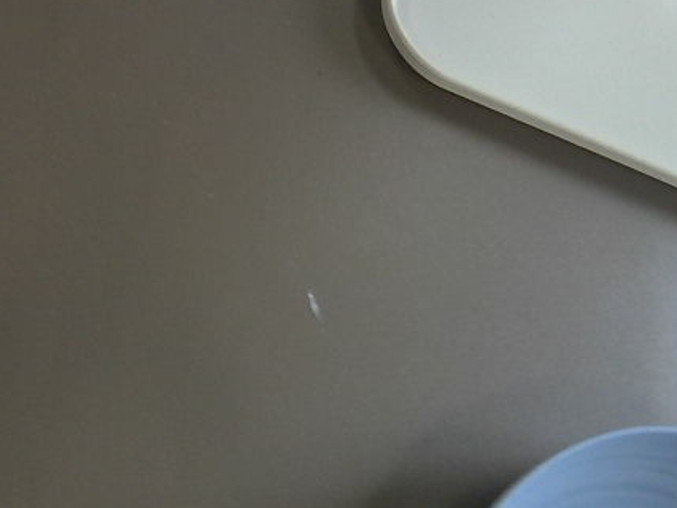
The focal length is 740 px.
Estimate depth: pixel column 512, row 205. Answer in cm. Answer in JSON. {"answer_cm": 31.1}
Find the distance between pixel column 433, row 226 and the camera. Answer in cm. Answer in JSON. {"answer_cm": 29.2}
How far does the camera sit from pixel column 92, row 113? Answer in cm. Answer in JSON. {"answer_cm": 24.9}
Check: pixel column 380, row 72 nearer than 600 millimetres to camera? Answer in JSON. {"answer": true}
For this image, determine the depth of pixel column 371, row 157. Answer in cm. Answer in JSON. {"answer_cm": 28.9}
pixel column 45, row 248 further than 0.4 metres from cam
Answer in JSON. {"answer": false}
